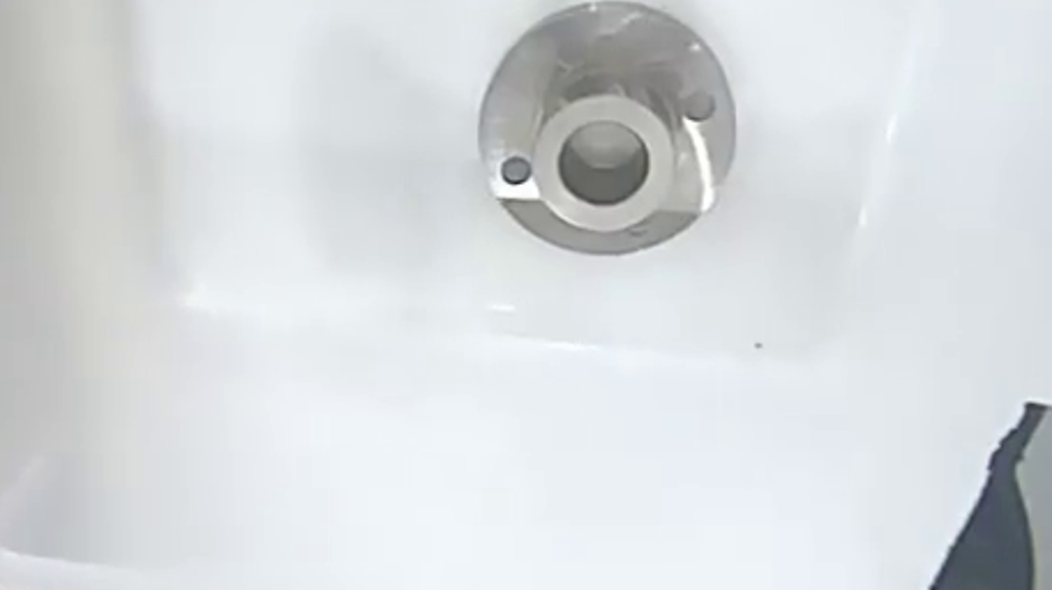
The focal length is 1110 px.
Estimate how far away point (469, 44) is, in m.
0.243
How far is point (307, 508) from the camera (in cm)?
25.9
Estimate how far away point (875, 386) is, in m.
0.271
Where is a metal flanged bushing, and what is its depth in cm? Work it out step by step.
Position in the image: (605, 125)
Opposite edges: (481, 126), (734, 126)
Span in the image = 734 - 481 = 253 px
True span ≈ 5.5 cm
Depth = focal length · true span / span in the image = 1110 · 5.5 / 253 = 24.1 cm
